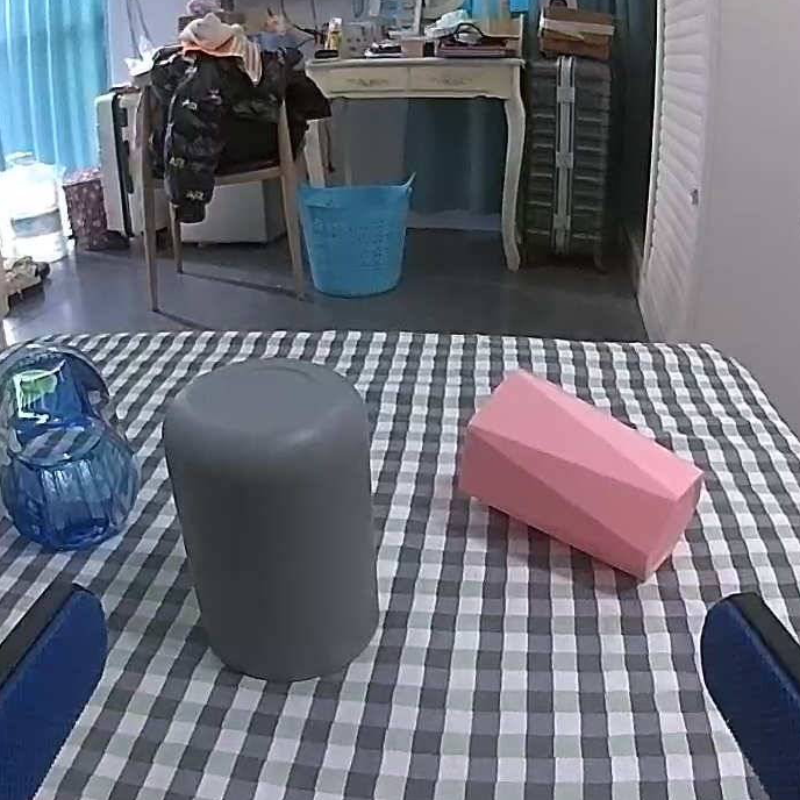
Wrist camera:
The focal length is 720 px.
The grey cup lands on which side, right or left, if the image is flipped side-to-side?
[A] right [B] left
[A]
Which half of the frame is the better place to drop a tool that must not touch the grey cup, right or left?
[A] right [B] left
[A]
If the gripper is at the image centre, which way, right or left, must it move in the image to get away from the pink faceted box located at [577, 476]?
[A] left [B] right
[A]
